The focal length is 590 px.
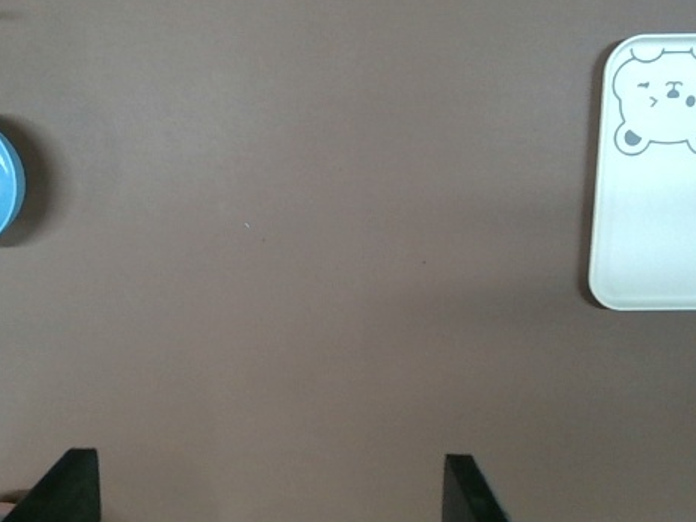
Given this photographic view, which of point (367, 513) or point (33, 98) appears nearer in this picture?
point (33, 98)

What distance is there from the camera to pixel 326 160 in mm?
586

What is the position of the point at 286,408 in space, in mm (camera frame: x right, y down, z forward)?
(-68, 159, 629)

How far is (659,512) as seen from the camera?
2.162ft

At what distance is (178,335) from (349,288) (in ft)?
0.617

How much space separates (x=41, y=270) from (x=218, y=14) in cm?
32.1

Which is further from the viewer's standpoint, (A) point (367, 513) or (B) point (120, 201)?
(A) point (367, 513)

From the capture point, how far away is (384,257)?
604 millimetres

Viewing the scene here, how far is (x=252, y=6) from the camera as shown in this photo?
559mm

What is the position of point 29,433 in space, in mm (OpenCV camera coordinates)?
(-356, 193, 627)

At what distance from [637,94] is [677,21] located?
74 mm

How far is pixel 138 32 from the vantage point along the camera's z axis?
1.836ft

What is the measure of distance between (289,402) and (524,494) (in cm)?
27.8

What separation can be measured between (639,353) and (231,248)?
0.439 m

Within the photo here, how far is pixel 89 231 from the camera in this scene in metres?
0.591

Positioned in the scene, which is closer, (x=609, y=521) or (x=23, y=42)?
(x=23, y=42)

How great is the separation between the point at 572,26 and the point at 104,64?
45.6cm

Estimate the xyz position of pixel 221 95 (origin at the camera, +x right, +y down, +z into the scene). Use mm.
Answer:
(-126, -163, 572)

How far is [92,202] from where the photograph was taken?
58.6 centimetres

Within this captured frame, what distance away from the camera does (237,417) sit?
0.629m

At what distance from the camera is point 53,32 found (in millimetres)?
557
